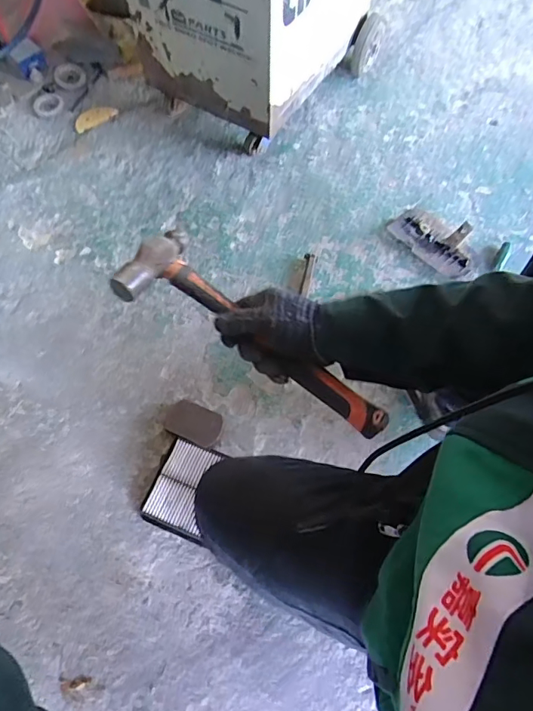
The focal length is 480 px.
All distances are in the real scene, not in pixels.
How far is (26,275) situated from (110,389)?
0.35 metres

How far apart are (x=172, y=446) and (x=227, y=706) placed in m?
0.43

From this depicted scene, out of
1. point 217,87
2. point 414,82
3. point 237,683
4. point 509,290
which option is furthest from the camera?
point 414,82

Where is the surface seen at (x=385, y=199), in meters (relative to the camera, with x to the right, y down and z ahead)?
(0.287, -0.377, 1.167)

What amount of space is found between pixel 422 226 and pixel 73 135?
91.7 cm

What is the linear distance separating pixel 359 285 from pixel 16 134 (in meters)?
0.98

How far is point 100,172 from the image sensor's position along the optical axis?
3.969 feet

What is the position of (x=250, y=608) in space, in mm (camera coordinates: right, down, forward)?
(-28, 431, 809)

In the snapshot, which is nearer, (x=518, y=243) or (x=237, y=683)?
(x=237, y=683)

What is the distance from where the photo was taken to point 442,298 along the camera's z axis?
461 mm

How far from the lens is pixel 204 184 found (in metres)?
1.18

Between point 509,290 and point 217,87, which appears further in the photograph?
point 217,87

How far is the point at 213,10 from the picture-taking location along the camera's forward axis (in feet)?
3.11

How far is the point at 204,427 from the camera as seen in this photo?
36.31 inches

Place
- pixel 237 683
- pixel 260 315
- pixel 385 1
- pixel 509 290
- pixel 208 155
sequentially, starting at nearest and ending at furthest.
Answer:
pixel 509 290, pixel 260 315, pixel 237 683, pixel 208 155, pixel 385 1

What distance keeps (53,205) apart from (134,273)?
30.68 inches

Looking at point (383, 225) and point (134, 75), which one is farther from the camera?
point (134, 75)

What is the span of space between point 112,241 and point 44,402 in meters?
0.40

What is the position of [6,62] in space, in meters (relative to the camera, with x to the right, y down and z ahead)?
(-0.695, -0.784, 1.290)

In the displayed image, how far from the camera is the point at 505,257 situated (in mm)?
1102

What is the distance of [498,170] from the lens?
121.5 centimetres

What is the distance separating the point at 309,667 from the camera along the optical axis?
77.8 cm

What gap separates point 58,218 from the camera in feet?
3.74
